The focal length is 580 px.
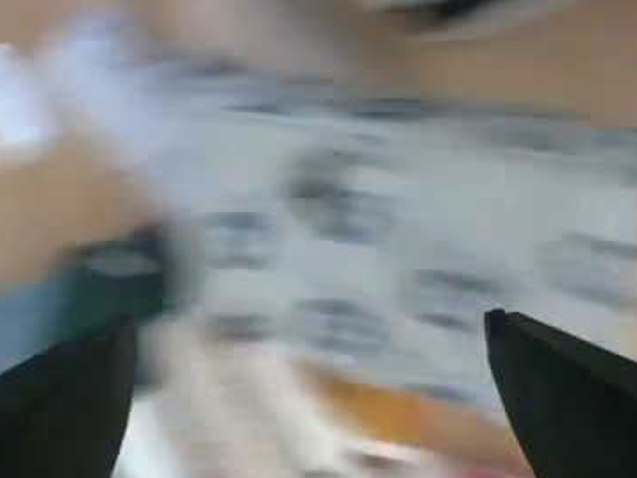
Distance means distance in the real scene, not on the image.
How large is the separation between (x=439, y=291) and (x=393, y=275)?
23 mm

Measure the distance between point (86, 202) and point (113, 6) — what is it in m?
0.12

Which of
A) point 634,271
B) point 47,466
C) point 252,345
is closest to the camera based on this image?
point 47,466

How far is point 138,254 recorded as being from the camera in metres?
0.33

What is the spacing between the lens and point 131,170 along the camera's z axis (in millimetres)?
331

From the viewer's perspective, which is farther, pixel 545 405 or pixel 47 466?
pixel 545 405

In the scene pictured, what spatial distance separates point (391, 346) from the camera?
0.951 ft

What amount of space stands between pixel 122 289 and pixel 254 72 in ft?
0.47

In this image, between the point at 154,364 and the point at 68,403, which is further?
the point at 154,364

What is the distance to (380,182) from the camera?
0.29 m

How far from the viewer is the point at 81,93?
340mm

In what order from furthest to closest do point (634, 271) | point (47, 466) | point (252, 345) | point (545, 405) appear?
point (252, 345)
point (634, 271)
point (545, 405)
point (47, 466)

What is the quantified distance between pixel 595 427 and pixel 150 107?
0.30 metres

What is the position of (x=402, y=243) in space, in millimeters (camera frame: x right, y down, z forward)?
(40, 2, 287)

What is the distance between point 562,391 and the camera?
8.7 cm

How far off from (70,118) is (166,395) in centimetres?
17.6

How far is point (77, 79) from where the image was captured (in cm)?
34.0

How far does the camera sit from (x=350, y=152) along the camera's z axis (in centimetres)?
29.3

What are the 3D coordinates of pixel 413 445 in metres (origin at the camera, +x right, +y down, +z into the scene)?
(0.046, 0.102, 0.288)

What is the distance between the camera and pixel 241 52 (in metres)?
0.31

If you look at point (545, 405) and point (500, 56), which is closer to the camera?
point (545, 405)

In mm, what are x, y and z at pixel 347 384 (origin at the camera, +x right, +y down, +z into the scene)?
(14, 74, 296)
